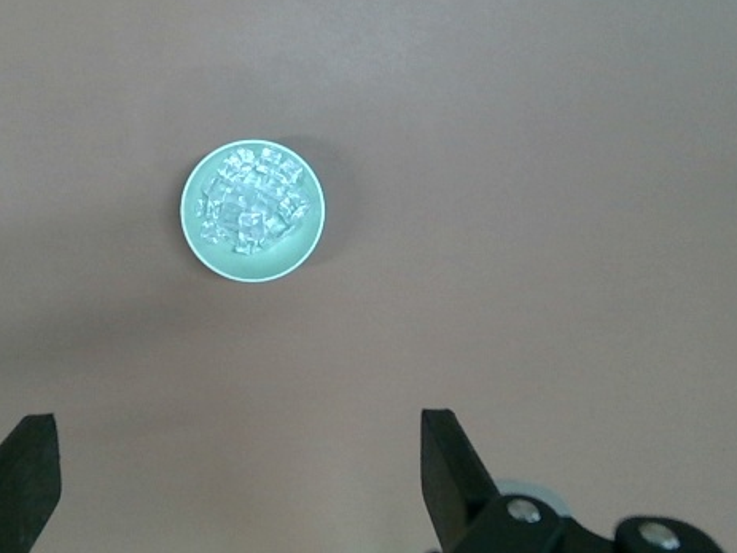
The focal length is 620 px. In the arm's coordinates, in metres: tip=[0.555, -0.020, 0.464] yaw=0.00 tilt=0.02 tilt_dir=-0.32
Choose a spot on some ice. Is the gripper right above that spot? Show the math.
Ice: at (255, 204)
Going straight down, the gripper lands at: (257, 205)
Offset right in the image ~ -0.002 m
Offset up in the image ~ 0.001 m
Image right, in the arm's axes = (cos(yaw), sin(yaw)) = (cos(0.00), sin(0.00)) = (1.000, 0.000)
Image up, in the arm's axes = (-sin(yaw), cos(yaw)) = (0.000, 1.000)
Move = offset right * image right + offset up * image up = -0.002 * (1.000, 0.000) + 0.001 * (0.000, 1.000) = (-0.002, 0.001) m
Target = tip + move = (0.555, -0.020) + (-0.002, 0.001) = (0.553, -0.019) m
Length of the move = sqrt((-0.002)**2 + 0.001**2) = 0.002 m
Lined up (within 0.02 m)? 0.002 < 0.02, so yes
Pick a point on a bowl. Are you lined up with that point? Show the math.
Bowl: at (198, 235)
Going straight down, the gripper lands at: (257, 205)
Offset right in the image ~ -0.058 m
Offset up in the image ~ -0.027 m
Image right, in the arm's axes = (cos(yaw), sin(yaw)) = (cos(0.00), sin(0.00)) = (1.000, 0.000)
Image up, in the arm's axes = (-sin(yaw), cos(yaw)) = (0.000, 1.000)
Move = offset right * image right + offset up * image up = -0.058 * (1.000, 0.000) + (-0.027) * (0.000, 1.000) = (-0.058, -0.027) m
Target = tip + move = (0.555, -0.020) + (-0.058, -0.027) = (0.497, -0.047) m
Length of the move = sqrt((-0.058)**2 + (-0.027)**2) = 0.064 m
Lined up (within 0.02 m)? 0.064 >= 0.02, so no
